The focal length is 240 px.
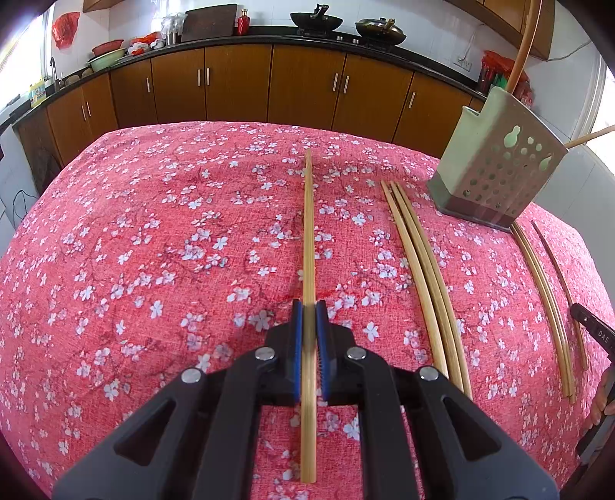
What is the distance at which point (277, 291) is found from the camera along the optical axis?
0.137 m

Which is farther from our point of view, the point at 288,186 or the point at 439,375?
the point at 288,186

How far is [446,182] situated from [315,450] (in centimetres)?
25.3

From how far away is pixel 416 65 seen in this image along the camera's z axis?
885mm

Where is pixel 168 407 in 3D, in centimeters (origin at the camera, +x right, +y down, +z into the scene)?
(-4.1, 4.7, 5.0)

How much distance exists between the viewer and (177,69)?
916mm

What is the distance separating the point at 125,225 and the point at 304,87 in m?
1.275

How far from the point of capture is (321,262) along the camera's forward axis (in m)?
0.154

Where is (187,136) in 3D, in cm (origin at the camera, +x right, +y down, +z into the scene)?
(-15.0, -14.4, 24.5)

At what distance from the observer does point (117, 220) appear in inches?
5.93

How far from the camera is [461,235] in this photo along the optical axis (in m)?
0.197

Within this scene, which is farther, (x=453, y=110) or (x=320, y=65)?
(x=453, y=110)

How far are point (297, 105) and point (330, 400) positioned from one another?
1.397 m

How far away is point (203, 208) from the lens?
0.562ft

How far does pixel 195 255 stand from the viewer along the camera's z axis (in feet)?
0.471

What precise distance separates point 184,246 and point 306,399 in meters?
0.122

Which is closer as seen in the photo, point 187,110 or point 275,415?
point 275,415

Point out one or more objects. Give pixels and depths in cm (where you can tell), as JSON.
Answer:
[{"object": "thin dark brown chopstick", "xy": [562, 277]}, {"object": "pale bamboo chopstick", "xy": [308, 231], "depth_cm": 16.1}, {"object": "grey-green perforated plastic utensil holder", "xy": [496, 165], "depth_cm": 16.1}]
